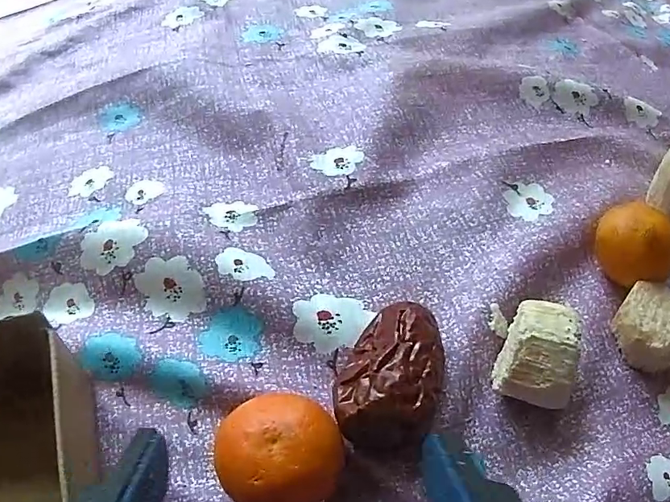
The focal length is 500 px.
Putting the mandarin @ (278, 448) and the wrinkled dark-red date in a lunchbox without changing their sideways order in the image, on which side does the mandarin @ (278, 448) end up: right or left? Left
After mirroring the image horizontally, which of the two has the larger x coordinate, the wrinkled dark-red date or the mandarin @ (278, 448)? The mandarin
